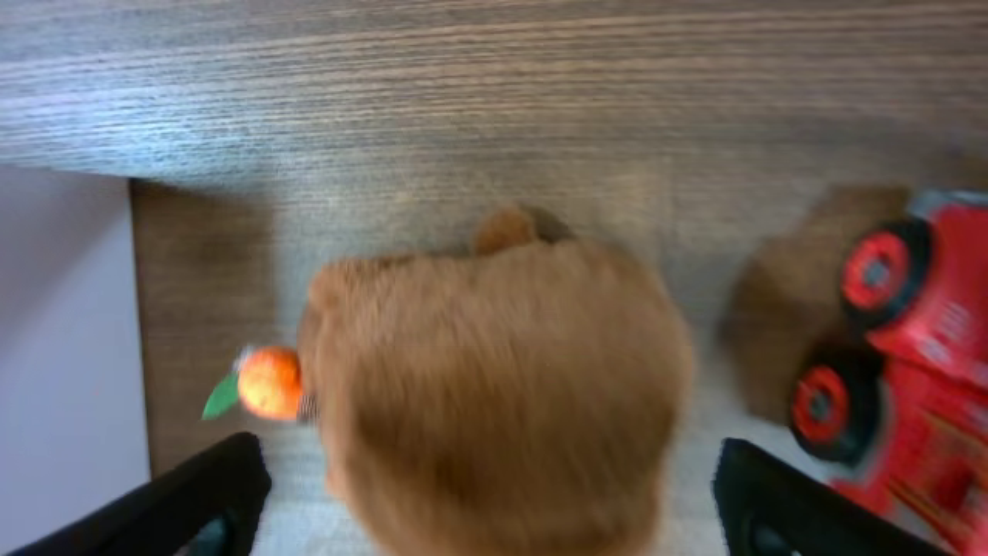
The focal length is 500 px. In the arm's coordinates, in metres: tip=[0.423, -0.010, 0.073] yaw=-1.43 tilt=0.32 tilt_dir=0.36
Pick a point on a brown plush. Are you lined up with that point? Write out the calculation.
Brown plush: pixel (440, 372)
Where the gripper would land: (495, 416)
Error right in the picture ≈ -0.014 m
Error up in the picture ≈ 0.009 m
Picture right, in the arm's axes = (cos(yaw), sin(yaw)) = (cos(-1.43), sin(-1.43)) = (0.140, -0.990)
Picture up, in the arm's axes = (-sin(yaw), cos(yaw)) = (0.990, 0.140)
Move = error right × picture right + error up × picture up = -0.014 × (0.140, -0.990) + 0.009 × (0.990, 0.140) = (0.007, 0.015) m
New position = tip + move = (0.423, -0.010) + (0.007, 0.015) = (0.430, 0.005) m
Distance to move = √(0.007² + 0.015²) = 0.017 m
Lined up (within 0.02 m)? 0.017 < 0.02, so yes
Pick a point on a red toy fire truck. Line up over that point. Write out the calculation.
Red toy fire truck: pixel (889, 394)
Where the gripper would land: (495, 416)
Error right in the picture ≈ 0.105 m
Error up in the picture ≈ -0.001 m
Picture right, in the arm's axes = (cos(yaw), sin(yaw)) = (cos(-1.43), sin(-1.43)) = (0.140, -0.990)
Picture up, in the arm's axes = (-sin(yaw), cos(yaw)) = (0.990, 0.140)
Move = error right × picture right + error up × picture up = 0.105 × (0.140, -0.990) + (-0.001) × (0.990, 0.140) = (0.014, -0.104) m
New position = tip + move = (0.423, -0.010) + (0.014, -0.104) = (0.437, -0.114) m
Distance to move = √(0.014² + (-0.104)²) = 0.105 m
Lined up to begin with (within 0.02 m)? 0.105 ≥ 0.02, so no
